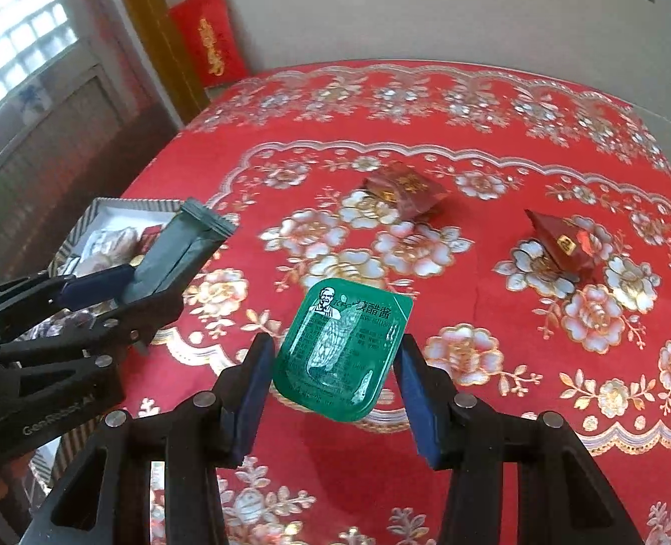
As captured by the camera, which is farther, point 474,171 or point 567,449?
point 474,171

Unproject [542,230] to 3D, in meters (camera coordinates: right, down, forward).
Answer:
(0.149, -0.029, 0.184)

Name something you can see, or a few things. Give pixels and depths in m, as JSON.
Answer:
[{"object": "green sauce tub", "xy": [343, 348], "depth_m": 0.113}]

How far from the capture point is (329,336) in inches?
4.59

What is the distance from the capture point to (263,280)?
250mm

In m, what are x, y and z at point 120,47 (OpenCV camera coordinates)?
(-0.498, -0.518, 0.435)

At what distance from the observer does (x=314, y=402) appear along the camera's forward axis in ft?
0.35

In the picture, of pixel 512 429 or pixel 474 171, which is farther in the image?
pixel 474 171

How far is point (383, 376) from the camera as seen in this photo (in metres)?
0.10

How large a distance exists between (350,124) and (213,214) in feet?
0.86

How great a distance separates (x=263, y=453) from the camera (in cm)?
17.4

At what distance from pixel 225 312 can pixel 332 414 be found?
0.539 ft

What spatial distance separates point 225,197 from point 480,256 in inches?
10.54

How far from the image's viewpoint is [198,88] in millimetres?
654

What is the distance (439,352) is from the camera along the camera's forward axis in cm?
19.0

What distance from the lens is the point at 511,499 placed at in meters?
0.12

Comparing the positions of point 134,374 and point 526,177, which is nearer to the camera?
point 134,374

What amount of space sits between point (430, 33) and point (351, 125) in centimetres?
29.9
